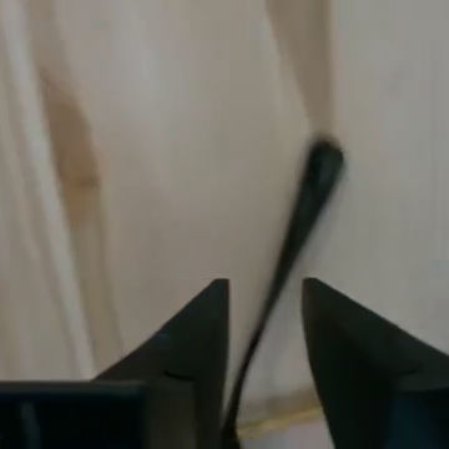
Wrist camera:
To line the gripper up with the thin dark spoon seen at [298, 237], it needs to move 1.6cm to the right.
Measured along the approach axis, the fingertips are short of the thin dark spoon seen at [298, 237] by 5.4cm.
